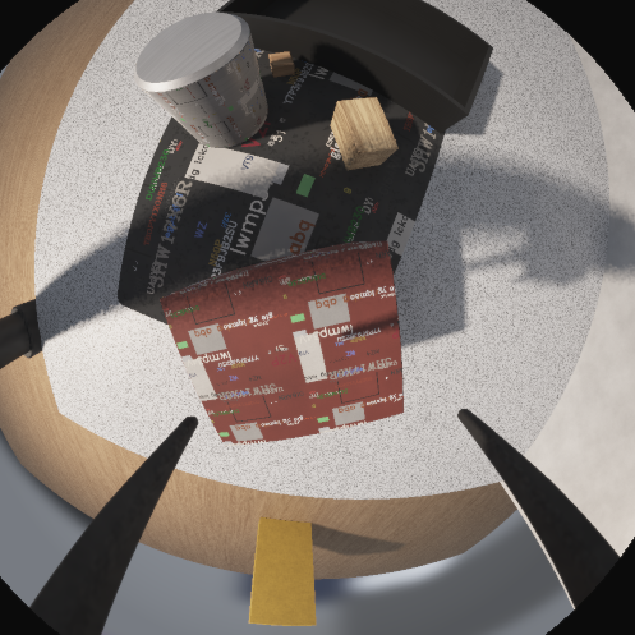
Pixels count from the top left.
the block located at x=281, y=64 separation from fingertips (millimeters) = 274
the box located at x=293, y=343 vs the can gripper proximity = box
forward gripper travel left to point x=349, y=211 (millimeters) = 150
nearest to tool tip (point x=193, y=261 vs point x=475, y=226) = point x=193, y=261
